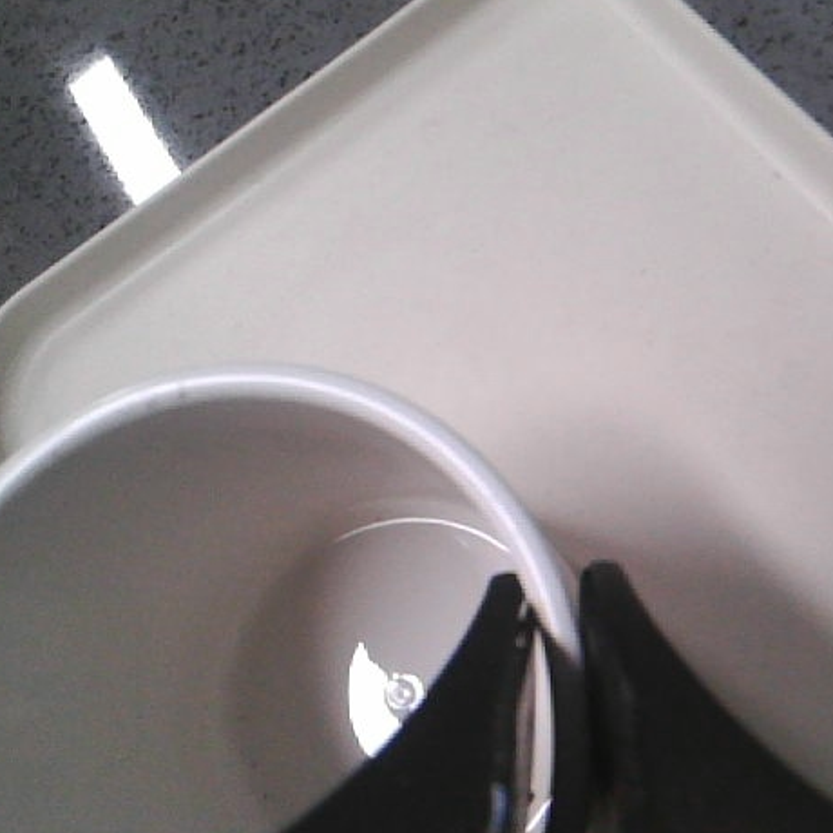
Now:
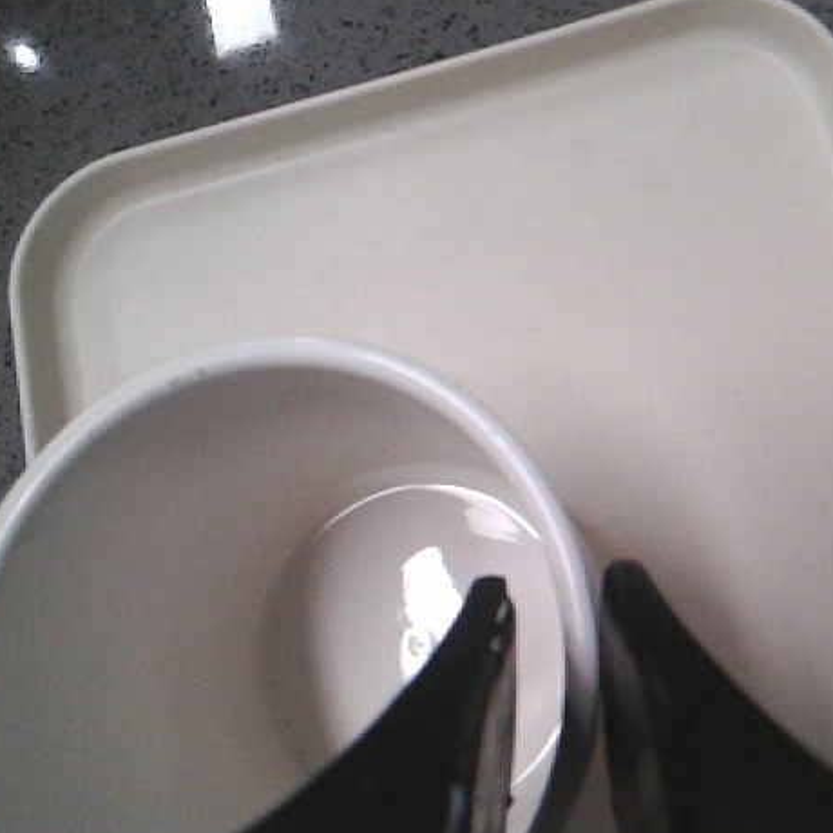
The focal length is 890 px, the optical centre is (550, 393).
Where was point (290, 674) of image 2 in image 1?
[289, 655]
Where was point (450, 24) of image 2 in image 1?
[287, 78]
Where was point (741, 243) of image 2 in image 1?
[602, 144]
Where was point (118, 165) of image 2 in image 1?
[28, 299]
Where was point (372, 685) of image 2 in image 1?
[373, 640]
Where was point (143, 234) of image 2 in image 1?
[71, 353]
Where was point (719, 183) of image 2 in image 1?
[564, 104]
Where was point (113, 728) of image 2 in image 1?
[90, 710]
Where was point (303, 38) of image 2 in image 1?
[165, 141]
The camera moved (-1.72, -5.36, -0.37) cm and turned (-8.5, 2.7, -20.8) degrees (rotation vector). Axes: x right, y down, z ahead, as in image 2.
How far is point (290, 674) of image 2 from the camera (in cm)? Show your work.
In image 1: (289, 655)
Lens distortion: small
With the camera's turn undone = (289, 655) rotated by (8.5, -2.7, 20.8) degrees = (198, 407)
Disparity in y = 407 - 674 = -267 px
Pixels from centre = 407 - 393 = 14 px
Depth = (focal length * move down - pixels from centre * move ahead) / disparity = (890 * (-5.36) - 14 * (-0.37)) / (-267) = (-4770.4 - (-5.18)) / (-267) = -4765.22 / (-267) = 17.8 cm
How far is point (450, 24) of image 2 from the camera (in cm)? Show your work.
In image 1: (287, 78)
Lens distortion: small
With the camera's turn undone = (287, 78) rotated by (8.5, -2.7, 20.8) degrees = (386, -172)
Disparity in y = -172 - 24 = -196 px
Pixels from centre = -172 - 393 = -565 px
Depth = (focal length * move down - pixels from centre * move ahead) / disparity = (890 * (-5.36) - (-565) * (-0.37)) / (-196) = (-4770.4 - 209.05) / (-196) = -4979.45 / (-196) = 25.4 cm
